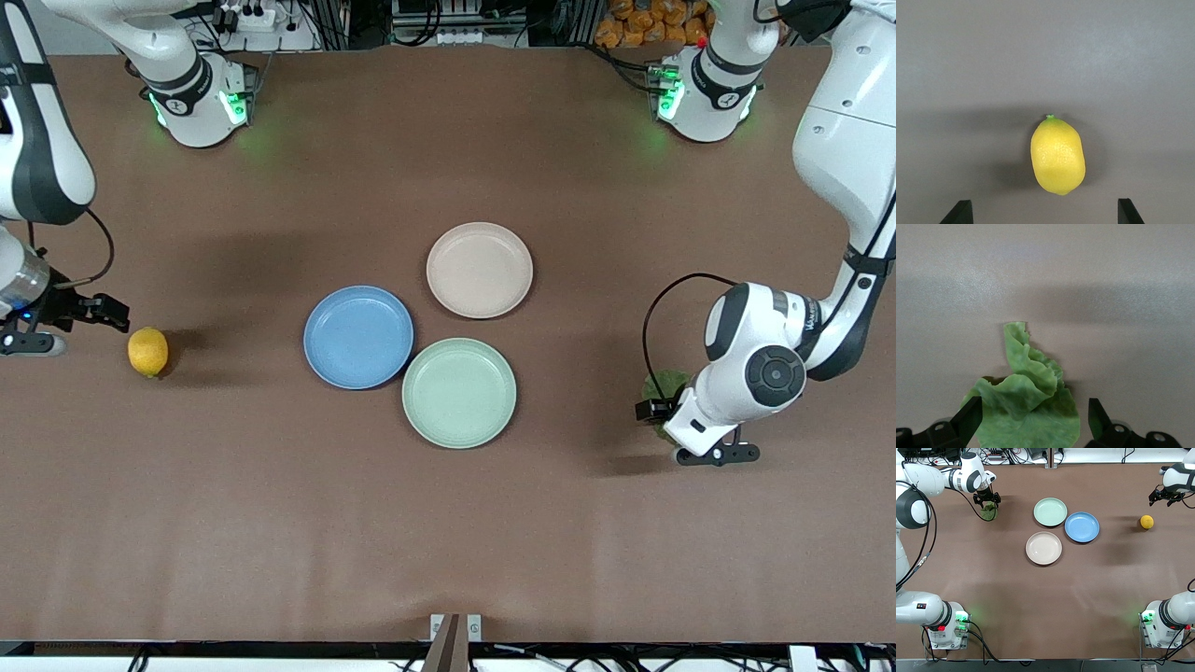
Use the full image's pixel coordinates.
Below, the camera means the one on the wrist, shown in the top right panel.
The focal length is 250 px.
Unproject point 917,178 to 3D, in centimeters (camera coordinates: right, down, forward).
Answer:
(-16.9, 8.8, 33.6)

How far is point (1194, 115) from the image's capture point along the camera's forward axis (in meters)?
0.286

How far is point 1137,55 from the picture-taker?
285 millimetres

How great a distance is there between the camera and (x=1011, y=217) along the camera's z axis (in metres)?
0.329

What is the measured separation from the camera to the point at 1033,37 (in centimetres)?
29.6

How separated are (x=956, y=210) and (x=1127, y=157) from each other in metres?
0.224

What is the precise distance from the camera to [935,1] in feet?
0.996

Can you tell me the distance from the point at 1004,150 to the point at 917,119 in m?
0.119

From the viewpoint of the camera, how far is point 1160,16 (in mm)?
277

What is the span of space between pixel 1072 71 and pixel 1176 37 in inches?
5.05

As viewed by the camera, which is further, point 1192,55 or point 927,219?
point 927,219

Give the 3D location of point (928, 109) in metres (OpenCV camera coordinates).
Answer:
(-0.148, -0.003, 0.322)

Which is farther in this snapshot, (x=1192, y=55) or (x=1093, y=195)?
(x=1093, y=195)

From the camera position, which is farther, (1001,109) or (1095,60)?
(1001,109)

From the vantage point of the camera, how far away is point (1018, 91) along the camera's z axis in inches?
12.07

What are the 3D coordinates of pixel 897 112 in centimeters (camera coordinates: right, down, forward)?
(-19.0, 0.0, 32.7)

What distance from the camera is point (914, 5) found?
1.007 feet

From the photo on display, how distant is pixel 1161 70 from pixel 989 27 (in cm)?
21.1

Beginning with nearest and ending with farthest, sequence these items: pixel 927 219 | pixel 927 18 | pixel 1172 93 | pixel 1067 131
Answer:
pixel 1067 131 → pixel 1172 93 → pixel 927 18 → pixel 927 219

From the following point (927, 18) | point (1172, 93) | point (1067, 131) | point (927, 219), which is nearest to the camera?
point (1067, 131)

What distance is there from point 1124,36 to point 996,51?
0.502 ft

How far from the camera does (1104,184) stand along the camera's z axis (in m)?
0.309

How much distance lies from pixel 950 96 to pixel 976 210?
0.154 metres
